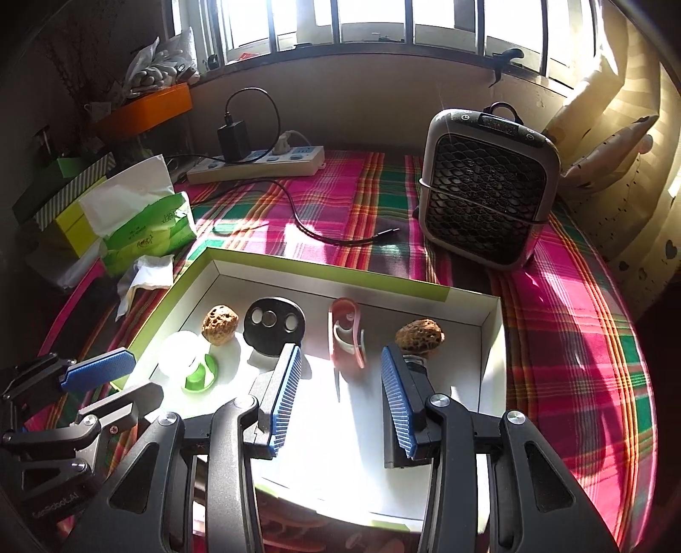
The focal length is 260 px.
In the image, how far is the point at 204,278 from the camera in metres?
0.216

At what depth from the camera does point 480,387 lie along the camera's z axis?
0.147m

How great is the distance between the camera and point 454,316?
179 mm

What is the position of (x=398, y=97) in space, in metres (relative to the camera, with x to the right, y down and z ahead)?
(0.114, -0.355, 0.393)

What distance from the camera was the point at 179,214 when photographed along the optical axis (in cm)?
25.8

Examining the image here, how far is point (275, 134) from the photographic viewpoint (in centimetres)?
49.4

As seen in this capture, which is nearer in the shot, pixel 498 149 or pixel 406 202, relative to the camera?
pixel 498 149

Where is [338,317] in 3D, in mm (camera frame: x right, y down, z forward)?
(0, 22, 178)

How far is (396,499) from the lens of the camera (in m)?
0.107

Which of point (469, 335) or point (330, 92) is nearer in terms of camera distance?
point (469, 335)

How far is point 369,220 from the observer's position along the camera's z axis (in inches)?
11.04

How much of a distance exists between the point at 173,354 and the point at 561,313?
0.320 meters

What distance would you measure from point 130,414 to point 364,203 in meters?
0.307

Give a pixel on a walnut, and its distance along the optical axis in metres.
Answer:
[219, 323], 0.169 metres

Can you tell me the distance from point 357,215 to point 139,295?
26.3 cm

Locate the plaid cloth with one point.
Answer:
[575, 340]

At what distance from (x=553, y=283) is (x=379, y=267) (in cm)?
18.9

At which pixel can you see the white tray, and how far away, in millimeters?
(490, 332), 157 millimeters

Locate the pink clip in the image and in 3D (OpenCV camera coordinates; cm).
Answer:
[347,336], at (0.6, 3.4, 17.0)

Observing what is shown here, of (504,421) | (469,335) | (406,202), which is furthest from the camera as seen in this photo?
(406,202)

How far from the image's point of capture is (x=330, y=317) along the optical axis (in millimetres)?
173
